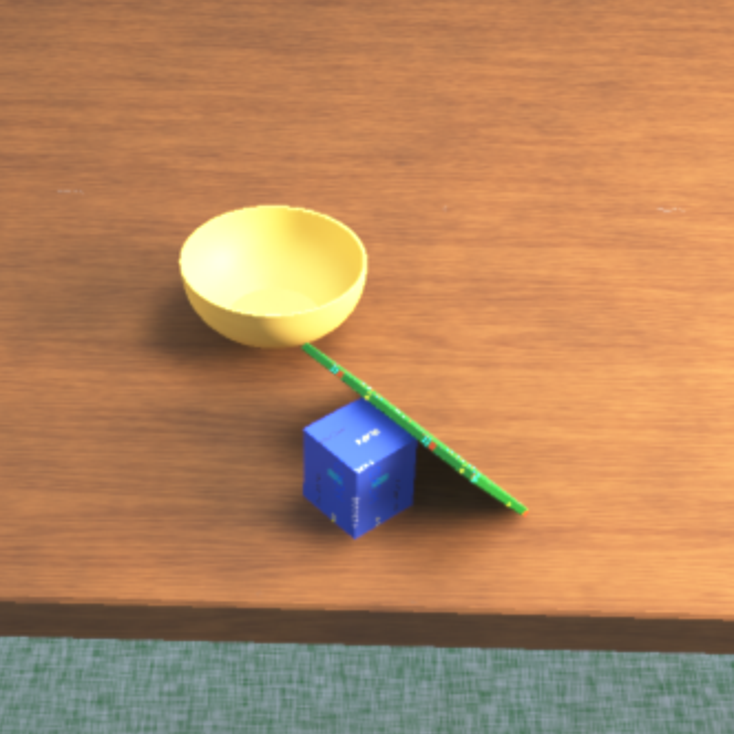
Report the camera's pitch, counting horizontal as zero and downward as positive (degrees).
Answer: About 40°.
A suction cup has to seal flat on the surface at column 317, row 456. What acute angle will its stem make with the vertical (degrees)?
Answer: About 89°.
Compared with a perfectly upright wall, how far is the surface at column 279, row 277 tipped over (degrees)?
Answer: About 53°.
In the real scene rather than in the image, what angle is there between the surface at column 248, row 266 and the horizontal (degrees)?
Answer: About 46°.
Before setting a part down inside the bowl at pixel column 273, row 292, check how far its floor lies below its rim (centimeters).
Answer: About 4.2 centimeters.
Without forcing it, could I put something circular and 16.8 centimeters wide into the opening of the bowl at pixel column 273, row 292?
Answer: No.
